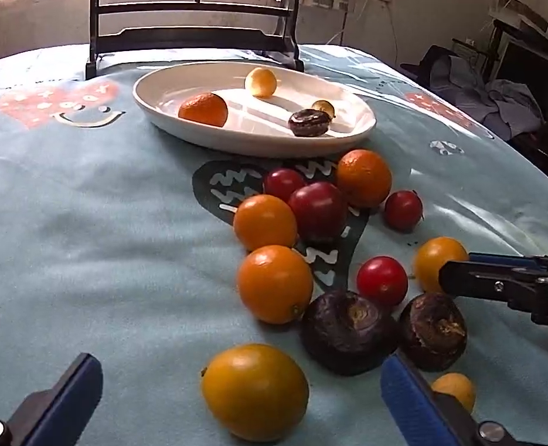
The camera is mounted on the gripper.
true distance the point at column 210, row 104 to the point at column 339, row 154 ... 130 millimeters
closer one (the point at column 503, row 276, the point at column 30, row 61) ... the point at column 503, row 276
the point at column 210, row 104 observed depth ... 300 millimeters
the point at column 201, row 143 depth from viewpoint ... 287 millimeters
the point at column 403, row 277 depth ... 189 millimeters
